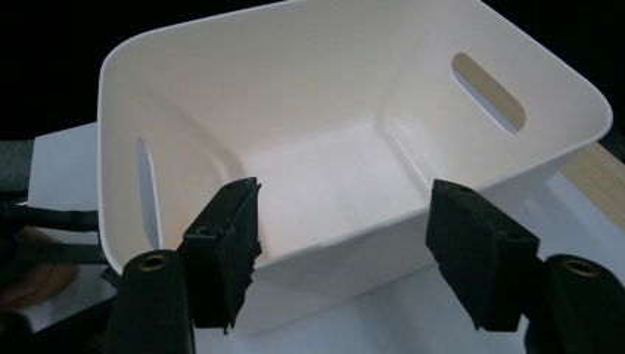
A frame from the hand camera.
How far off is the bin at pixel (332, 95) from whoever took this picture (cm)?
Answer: 31
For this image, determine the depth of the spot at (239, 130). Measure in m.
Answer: 0.30
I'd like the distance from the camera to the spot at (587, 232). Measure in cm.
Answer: 29
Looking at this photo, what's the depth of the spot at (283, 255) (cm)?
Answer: 12
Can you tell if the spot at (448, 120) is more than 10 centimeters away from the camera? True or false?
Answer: True.
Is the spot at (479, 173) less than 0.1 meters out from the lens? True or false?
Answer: False.
